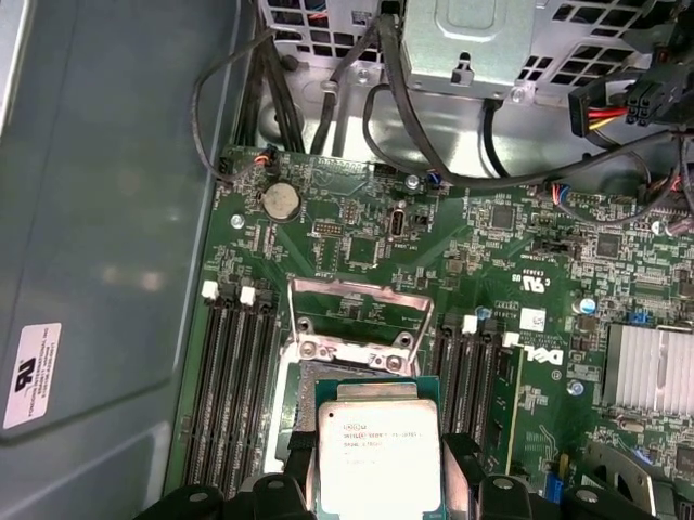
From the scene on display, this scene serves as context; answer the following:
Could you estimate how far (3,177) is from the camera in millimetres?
109

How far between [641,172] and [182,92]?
24.3 centimetres

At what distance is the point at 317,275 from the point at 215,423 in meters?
0.098

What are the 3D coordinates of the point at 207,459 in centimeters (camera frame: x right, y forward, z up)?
(-7.6, 23.1, -10.6)

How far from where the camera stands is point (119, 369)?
0.179 metres

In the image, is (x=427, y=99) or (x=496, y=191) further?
(x=427, y=99)

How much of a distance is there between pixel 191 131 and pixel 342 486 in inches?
6.90

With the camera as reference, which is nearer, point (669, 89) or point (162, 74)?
point (669, 89)

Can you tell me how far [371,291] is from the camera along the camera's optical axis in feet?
0.767

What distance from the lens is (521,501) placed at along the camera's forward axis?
96 millimetres

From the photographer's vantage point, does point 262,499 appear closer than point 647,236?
Yes

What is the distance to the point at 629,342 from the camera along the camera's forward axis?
218 millimetres

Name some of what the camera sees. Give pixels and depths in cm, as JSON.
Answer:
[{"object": "cpu cover", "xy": [358, 285], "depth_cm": 23.3}, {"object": "finned heat sink", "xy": [651, 367], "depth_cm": 21.3}, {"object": "coin battery", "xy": [282, 200], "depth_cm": 23.7}]

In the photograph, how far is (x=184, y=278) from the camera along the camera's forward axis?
23.0cm

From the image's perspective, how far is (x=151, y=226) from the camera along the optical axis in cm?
18.8

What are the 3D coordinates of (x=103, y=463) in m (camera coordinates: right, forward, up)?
(-0.102, 0.178, -0.083)

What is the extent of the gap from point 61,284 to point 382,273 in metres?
0.150

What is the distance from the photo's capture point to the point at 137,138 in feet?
0.550
